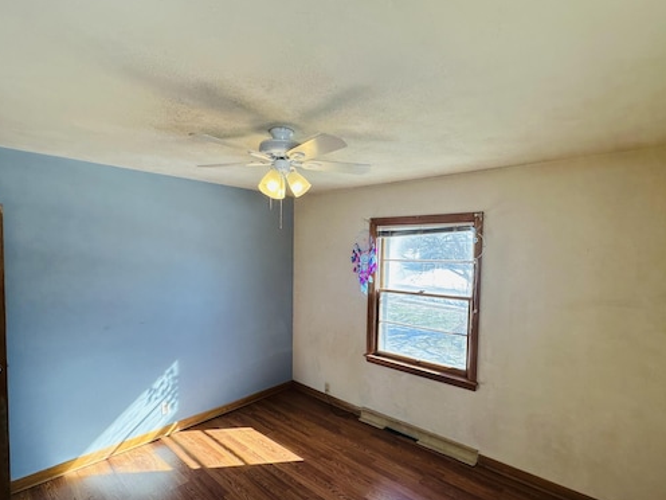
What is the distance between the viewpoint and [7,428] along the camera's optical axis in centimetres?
224

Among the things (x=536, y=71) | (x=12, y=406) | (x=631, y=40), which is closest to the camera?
(x=631, y=40)

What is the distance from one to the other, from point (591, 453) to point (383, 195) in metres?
2.59

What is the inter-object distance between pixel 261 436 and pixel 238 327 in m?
1.14

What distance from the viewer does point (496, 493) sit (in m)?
2.23

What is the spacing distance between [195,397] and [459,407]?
99.6 inches

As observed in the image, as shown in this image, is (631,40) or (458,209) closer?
(631,40)

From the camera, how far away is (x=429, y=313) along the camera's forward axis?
3.03 metres

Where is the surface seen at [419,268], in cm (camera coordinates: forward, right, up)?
(312, 84, -19)

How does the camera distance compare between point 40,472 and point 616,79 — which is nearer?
point 616,79

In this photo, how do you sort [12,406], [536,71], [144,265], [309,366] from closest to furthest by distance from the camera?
[536,71]
[12,406]
[144,265]
[309,366]

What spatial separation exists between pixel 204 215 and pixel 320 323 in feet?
5.61

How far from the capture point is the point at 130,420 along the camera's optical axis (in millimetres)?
2854

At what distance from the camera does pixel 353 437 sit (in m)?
2.97

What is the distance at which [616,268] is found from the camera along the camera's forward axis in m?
2.05

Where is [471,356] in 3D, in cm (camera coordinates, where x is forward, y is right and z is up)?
(263, 116, -90)

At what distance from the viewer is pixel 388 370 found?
3.18 meters

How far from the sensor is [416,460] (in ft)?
8.58

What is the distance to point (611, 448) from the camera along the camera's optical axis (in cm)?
201

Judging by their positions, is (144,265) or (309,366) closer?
(144,265)

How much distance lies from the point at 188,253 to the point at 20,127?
4.97 feet

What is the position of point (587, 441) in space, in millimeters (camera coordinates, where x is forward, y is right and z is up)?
(2100, 1752, -1321)

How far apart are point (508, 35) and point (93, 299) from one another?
317 cm
